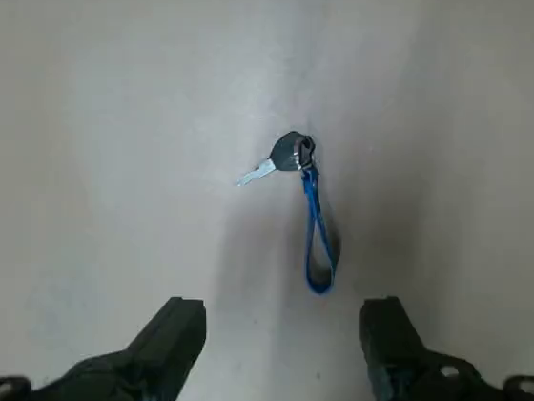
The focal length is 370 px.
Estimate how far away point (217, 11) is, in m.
0.272
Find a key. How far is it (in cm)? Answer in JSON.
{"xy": [291, 152], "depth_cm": 27.3}
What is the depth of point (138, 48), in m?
0.275
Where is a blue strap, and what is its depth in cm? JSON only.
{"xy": [320, 277], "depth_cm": 29.7}
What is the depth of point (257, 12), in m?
0.272
